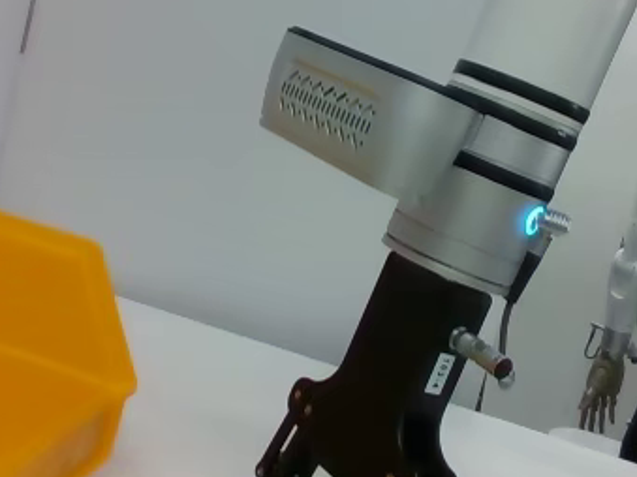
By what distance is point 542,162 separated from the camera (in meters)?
0.445

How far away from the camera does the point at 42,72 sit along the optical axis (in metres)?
0.866

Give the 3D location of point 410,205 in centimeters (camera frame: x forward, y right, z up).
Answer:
(45.6, 3.7, 1.3)

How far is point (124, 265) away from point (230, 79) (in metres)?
0.168

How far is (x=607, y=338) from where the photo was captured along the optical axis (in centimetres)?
242.1

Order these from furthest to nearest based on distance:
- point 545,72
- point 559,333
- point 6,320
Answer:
point 559,333
point 6,320
point 545,72

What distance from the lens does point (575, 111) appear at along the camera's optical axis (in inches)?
17.84

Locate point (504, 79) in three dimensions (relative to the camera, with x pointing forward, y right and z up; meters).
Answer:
(0.450, 0.073, 0.063)

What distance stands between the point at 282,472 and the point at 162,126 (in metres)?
0.422

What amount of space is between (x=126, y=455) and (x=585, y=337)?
6.809 ft

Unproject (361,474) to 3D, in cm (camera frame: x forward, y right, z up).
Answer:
(46.2, 1.7, -9.4)

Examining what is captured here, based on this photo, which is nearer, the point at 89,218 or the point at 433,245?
the point at 433,245

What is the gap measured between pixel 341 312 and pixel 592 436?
164.5 cm

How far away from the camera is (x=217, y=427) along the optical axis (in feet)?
2.217

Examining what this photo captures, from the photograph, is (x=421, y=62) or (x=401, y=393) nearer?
(x=401, y=393)

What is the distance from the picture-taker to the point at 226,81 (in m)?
0.850

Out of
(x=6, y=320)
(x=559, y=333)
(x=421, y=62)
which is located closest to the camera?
(x=6, y=320)

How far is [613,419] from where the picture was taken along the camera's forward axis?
2.454 m

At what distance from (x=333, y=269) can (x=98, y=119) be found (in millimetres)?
213

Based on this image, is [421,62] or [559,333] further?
[559,333]

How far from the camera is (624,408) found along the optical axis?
2.462 m

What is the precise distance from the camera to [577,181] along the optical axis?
254.0 cm
